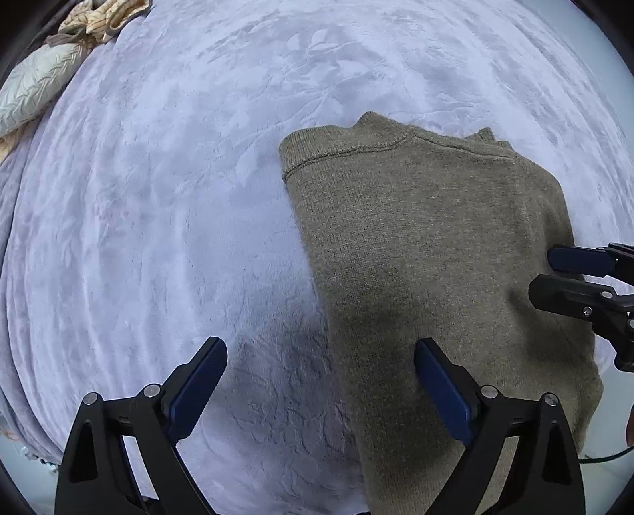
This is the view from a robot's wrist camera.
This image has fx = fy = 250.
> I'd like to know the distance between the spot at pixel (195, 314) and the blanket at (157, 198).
0.104 m.
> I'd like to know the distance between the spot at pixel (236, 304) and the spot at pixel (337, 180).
0.104 m.
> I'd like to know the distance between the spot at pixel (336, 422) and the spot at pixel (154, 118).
0.318 m.
